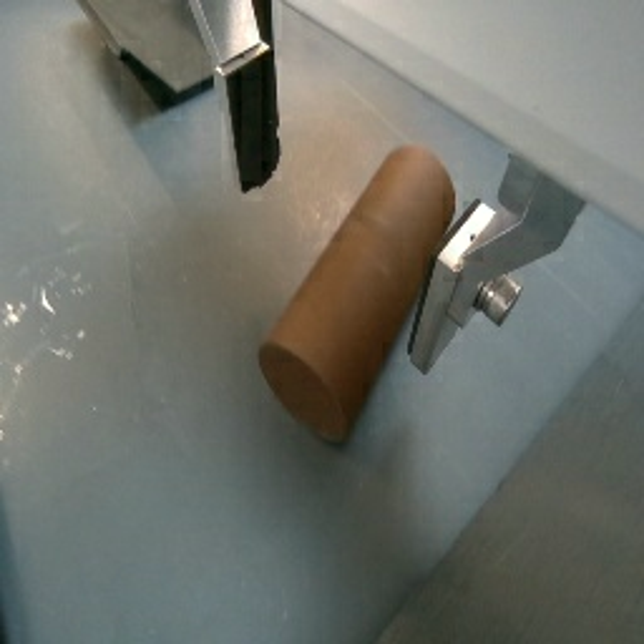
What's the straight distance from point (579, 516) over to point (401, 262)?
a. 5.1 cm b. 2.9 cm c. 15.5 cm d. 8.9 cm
d
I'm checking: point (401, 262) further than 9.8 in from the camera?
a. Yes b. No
b
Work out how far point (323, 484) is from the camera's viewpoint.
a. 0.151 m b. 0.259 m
a
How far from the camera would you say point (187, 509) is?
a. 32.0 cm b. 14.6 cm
b
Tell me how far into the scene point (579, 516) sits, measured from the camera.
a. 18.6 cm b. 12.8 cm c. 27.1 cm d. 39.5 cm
b
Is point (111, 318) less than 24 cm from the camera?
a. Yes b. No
a
